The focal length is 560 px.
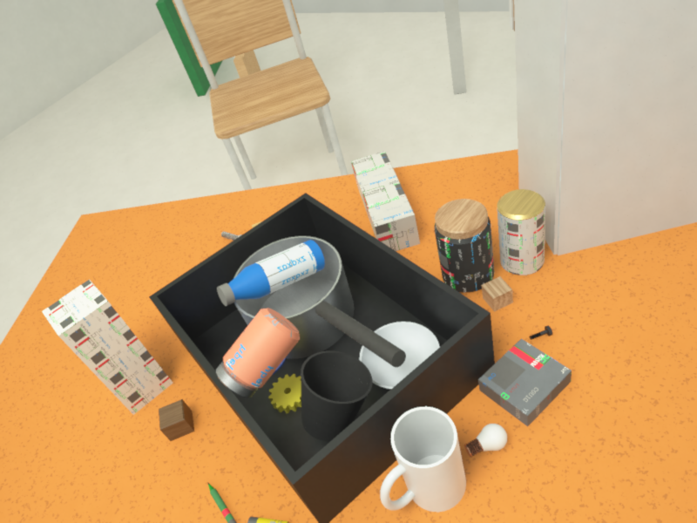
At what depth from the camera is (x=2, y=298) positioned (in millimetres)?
2385

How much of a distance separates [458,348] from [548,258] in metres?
0.296

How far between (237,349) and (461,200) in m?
0.384

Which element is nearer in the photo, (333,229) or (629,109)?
(629,109)

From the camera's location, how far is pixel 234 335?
90.7 centimetres

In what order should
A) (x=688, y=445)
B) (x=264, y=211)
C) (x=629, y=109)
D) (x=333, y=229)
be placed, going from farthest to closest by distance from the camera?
(x=264, y=211) > (x=333, y=229) > (x=629, y=109) > (x=688, y=445)

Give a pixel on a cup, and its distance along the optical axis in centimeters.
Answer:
[334, 385], 75.0 centimeters

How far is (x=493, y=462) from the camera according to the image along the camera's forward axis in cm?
66.8

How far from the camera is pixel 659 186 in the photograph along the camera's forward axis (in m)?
0.799

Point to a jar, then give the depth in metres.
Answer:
(464, 244), 0.784 metres

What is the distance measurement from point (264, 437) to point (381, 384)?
0.603ft

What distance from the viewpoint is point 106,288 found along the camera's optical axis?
1075 millimetres

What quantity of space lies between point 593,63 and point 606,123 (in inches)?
3.61

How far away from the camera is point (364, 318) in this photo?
86.8cm

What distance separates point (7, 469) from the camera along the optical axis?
825 millimetres

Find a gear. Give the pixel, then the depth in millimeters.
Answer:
(287, 393), 800 millimeters

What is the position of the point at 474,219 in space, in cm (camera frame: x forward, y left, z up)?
(78.5, -17.7, 5.9)

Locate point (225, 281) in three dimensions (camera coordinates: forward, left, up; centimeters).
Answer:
(90.6, 19.9, -3.3)

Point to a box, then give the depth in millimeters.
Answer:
(524, 381), 702 millimeters

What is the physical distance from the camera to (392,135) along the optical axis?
8.480 ft

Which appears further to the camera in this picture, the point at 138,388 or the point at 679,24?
the point at 138,388
